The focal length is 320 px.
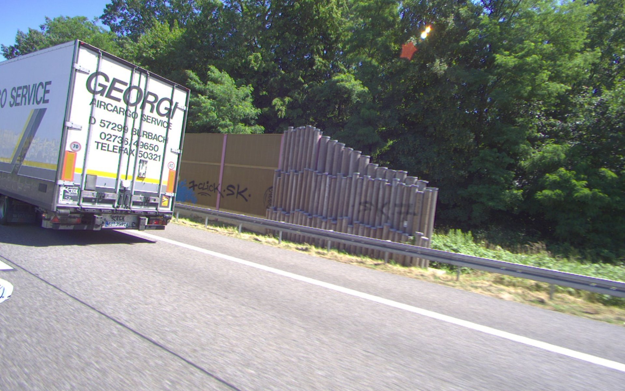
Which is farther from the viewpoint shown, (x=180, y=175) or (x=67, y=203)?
(x=180, y=175)

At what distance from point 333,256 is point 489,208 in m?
17.7

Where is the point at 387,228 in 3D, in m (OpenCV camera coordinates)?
(2.75, 0.87, 11.95)

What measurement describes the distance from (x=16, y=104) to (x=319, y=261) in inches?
321

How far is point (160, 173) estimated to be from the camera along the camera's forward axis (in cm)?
694

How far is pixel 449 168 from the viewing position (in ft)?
73.8

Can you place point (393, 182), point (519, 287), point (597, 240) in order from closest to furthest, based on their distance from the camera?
point (519, 287), point (393, 182), point (597, 240)

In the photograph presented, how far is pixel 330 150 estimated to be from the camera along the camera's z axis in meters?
14.1

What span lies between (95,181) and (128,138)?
102 cm

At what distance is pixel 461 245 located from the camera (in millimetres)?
14426

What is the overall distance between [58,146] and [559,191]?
2319 centimetres

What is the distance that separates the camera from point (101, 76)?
5744 mm

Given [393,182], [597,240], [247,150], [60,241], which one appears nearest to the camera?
[60,241]

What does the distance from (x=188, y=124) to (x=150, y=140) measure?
100 cm

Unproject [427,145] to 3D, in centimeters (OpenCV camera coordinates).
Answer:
(807, -398, 2277)

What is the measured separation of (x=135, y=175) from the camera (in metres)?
6.53

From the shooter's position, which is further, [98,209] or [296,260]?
[296,260]

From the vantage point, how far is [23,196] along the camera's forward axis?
273 inches

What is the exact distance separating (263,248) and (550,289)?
8.10 meters

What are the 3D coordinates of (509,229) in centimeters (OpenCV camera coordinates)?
(1402, 177, 2297)

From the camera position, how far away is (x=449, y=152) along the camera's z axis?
2244 cm

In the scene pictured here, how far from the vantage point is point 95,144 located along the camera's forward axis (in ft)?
17.9
